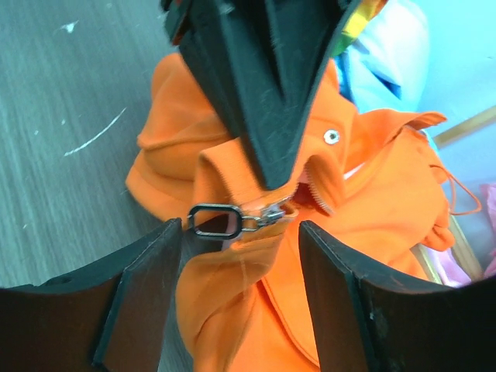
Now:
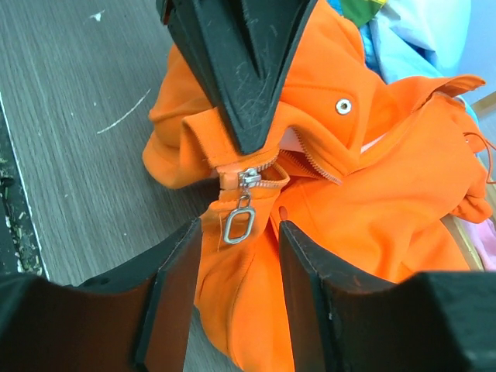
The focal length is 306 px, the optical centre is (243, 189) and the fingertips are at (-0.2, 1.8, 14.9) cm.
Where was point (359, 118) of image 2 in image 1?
[345, 149]
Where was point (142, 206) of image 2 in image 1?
[113, 237]
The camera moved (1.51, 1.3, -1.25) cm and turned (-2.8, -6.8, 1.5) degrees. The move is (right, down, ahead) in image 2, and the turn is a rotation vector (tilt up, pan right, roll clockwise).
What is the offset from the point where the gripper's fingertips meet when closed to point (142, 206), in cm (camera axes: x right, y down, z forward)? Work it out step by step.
Match in image 1: (113, 237)
Lens distortion: small
Without the rotation = (113, 237) rotated by (2.8, 6.8, -1.5) degrees = (156, 223)
Disparity in y = 223 - 206 = 17 px
Pixels from centre = 223 - 189 = 34 px
Depth = (focal length * move down - pixels from centre * move ahead) / disparity = (306 * 1.3 - 34 * (-1.25)) / 17 = (397.8 - (-42.5)) / 17 = 440.3 / 17 = 25.9 cm
Right of the camera ~ -8.7 cm
Down from the camera ~ 1.5 cm
Offset = (right, down, depth) - fingertips = (-8.7, 1.5, 25.9) - (-0.2, 1.8, 14.9) = (-8.5, -0.3, 11.0) cm
Between the fingers? no
